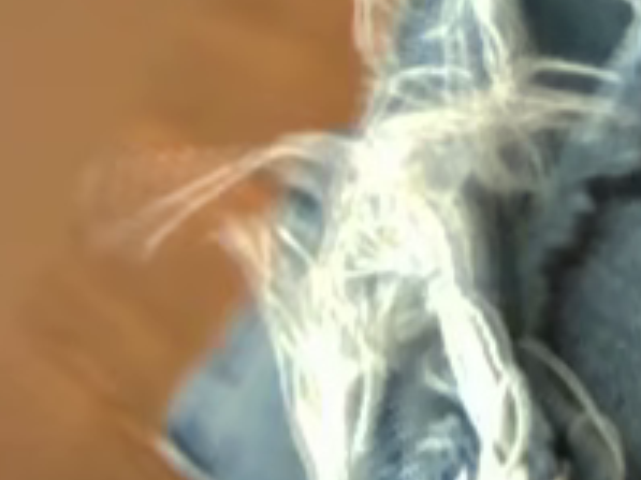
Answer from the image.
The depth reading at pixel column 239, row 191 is 705 mm.
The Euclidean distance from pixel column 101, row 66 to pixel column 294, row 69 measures 214 mm.
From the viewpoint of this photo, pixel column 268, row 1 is 767 mm away.
